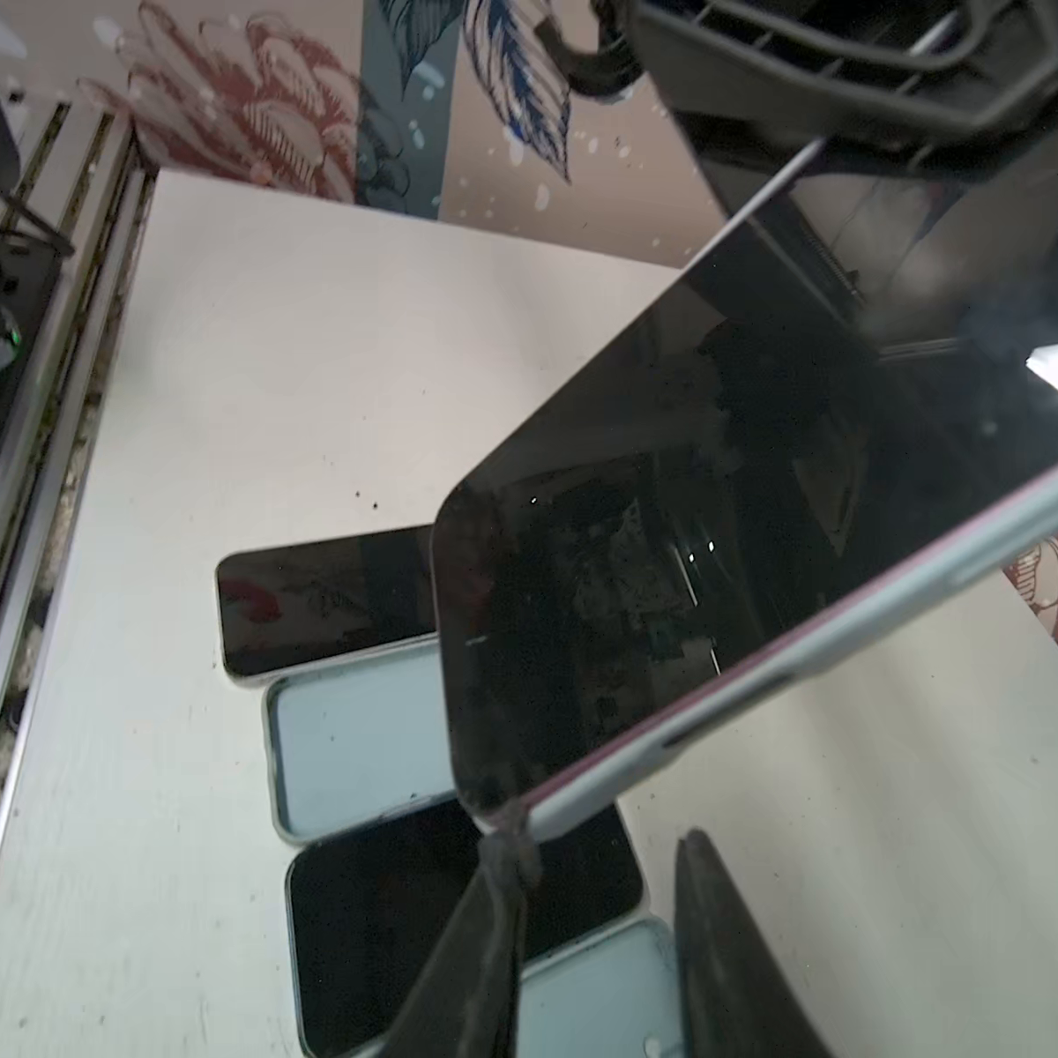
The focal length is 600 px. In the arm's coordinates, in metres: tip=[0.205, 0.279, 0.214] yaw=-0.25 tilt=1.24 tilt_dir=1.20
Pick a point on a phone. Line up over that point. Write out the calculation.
Phone: at (882, 391)
Where the gripper would land: (424, 1013)
Gap right in the image: about 0.020 m
Gap up in the image: about 0.041 m
Image right, in the arm's axes = (cos(yaw), sin(yaw)) = (cos(-0.25), sin(-0.25)) = (0.969, -0.247)
Image up, in the arm's axes = (-sin(yaw), cos(yaw)) = (0.247, 0.969)
Move = gap right * image right + gap up * image up = 0.020 * (0.969, -0.247) + 0.041 * (0.247, 0.969) = (0.030, 0.035) m
Goal = tip + move = (0.205, 0.279) + (0.030, 0.035) = (0.235, 0.314) m
Distance to move = sqrt(0.030^2 + 0.035^2) = 0.046 m
Lined up to begin with (within 0.02 m)? 0.046 >= 0.02, so no
